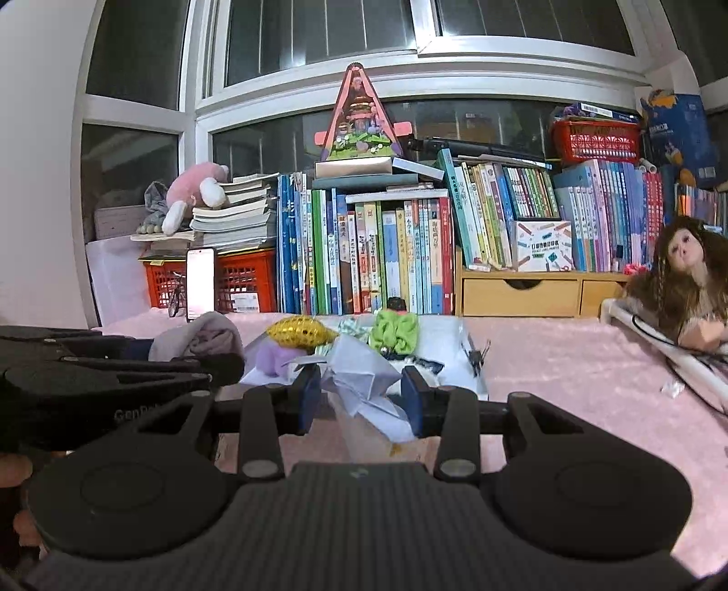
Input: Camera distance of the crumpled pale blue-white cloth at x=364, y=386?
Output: 5.3 in
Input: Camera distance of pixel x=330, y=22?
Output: 32.4 in
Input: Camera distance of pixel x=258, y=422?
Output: 2.9 in
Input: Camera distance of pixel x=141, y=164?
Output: 29.3 in
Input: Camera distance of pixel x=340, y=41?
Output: 32.9 in
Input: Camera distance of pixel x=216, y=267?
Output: 26.2 in
